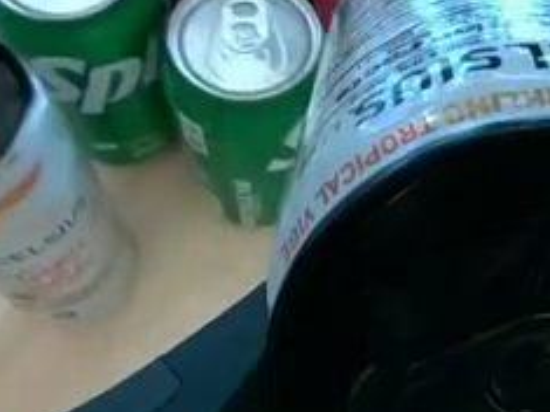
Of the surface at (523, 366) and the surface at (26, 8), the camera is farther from the surface at (26, 8).
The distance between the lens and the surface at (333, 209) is sixty-eight millimetres.
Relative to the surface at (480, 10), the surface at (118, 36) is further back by two hundred fifteen millimetres.
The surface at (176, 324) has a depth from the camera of three hundred sixty-nine millimetres.
